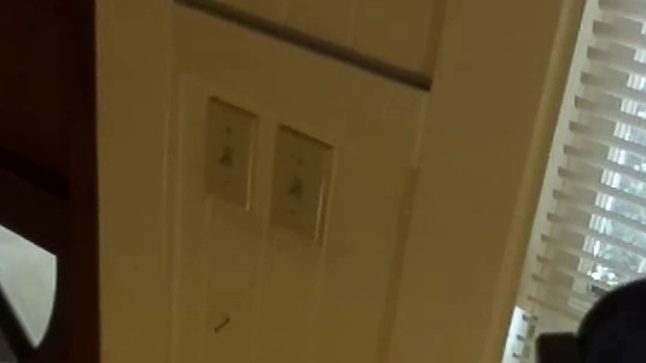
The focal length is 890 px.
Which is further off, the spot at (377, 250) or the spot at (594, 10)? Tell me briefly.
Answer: The spot at (377, 250) is further.
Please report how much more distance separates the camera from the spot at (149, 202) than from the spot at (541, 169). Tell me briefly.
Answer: 32.9 cm behind.
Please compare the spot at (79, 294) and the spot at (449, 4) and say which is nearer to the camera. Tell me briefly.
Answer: The closer one is the spot at (449, 4).
